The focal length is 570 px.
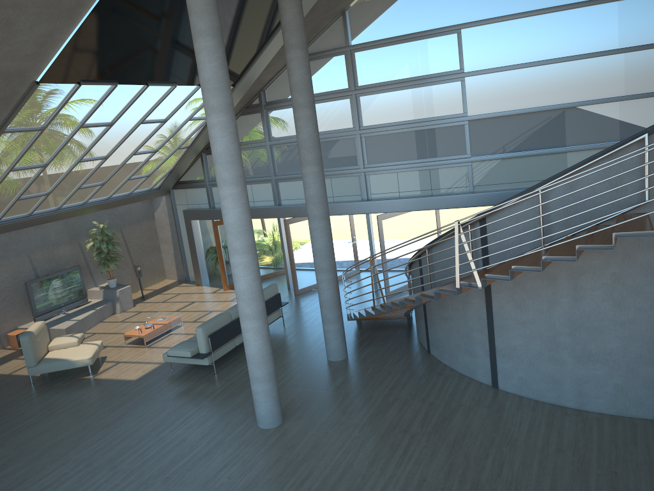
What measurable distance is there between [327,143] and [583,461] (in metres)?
9.12

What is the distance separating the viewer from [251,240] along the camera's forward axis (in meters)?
7.57

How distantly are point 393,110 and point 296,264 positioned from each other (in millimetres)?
4495

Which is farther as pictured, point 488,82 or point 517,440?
point 488,82

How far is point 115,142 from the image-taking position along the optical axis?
38.7 feet

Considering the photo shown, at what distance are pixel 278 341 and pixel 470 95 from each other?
256 inches

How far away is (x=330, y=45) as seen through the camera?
42.4 ft

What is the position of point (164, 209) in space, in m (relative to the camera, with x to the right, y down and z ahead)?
(-5.00, -1.11, 17.42)

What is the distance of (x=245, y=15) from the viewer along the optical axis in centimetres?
1009

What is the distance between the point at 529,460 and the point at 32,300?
463 inches

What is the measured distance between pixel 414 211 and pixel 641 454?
26.6 ft

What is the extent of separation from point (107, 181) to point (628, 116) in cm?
1143

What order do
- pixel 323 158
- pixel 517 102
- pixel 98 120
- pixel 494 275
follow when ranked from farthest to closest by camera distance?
pixel 323 158 > pixel 517 102 > pixel 98 120 > pixel 494 275

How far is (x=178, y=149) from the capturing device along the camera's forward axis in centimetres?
1426

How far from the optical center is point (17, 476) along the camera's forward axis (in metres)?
7.64

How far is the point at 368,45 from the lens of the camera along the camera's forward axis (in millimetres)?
12474

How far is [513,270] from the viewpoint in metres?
6.20

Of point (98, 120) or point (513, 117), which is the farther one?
point (513, 117)

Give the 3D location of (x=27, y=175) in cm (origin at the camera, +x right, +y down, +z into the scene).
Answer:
(-574, -134, 1086)

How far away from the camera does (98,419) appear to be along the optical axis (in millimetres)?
9000

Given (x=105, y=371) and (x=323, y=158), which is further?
(x=323, y=158)

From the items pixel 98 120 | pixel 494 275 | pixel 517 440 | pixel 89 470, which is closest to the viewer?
pixel 494 275

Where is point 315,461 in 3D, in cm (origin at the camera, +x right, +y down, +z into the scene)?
(-14, 269, 708)
